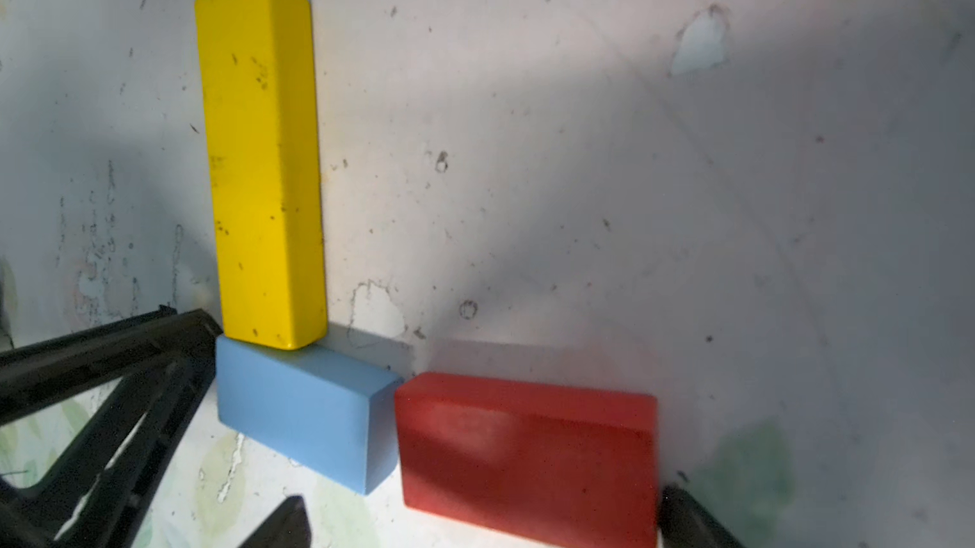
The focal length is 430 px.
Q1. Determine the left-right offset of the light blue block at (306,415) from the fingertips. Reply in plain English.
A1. 5 centimeters left, approximately.

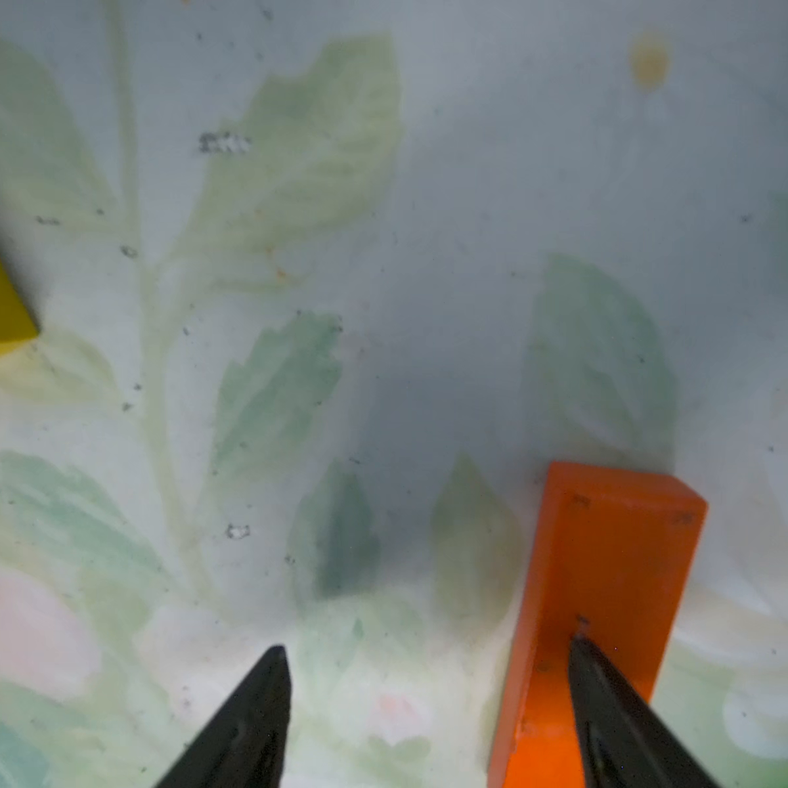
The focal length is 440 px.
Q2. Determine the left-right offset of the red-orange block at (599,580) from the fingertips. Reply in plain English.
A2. 4 centimeters right, approximately.

